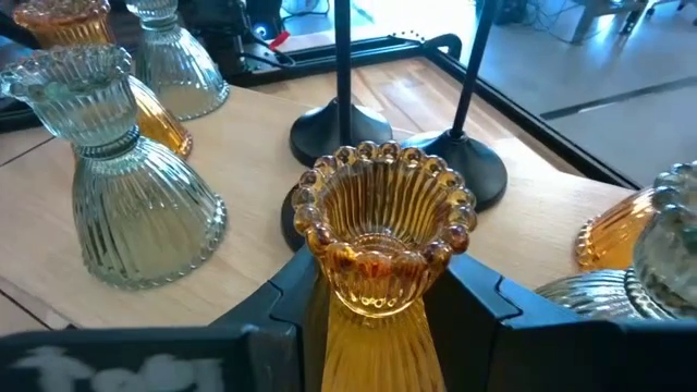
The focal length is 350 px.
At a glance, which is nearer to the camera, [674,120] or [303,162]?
[303,162]

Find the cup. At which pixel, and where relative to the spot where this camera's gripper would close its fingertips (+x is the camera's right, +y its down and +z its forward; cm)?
(376, 310), offset (-0.3, 1.0, -2.2)

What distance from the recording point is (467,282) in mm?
76

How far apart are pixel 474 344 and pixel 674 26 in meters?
4.278

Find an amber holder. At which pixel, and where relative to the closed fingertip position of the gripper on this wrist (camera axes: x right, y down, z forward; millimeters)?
(382, 234), offset (-1, -7, -13)

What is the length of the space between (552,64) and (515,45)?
0.361 metres

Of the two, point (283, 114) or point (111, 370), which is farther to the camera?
point (283, 114)

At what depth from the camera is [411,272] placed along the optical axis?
2.85 inches

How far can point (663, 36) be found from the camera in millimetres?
2854

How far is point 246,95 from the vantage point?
0.907 feet

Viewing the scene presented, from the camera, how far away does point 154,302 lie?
152 millimetres

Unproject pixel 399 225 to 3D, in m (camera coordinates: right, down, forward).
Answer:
(0.014, 0.008, 0.092)

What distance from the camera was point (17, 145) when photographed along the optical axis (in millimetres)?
228

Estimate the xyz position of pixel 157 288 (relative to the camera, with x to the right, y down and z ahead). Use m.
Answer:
(-0.084, 0.042, 0.157)

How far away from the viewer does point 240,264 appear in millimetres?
166

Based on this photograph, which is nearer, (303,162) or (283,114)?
(303,162)

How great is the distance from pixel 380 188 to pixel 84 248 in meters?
0.145

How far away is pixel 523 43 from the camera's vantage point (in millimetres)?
2785

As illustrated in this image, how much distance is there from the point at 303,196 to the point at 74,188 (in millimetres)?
128
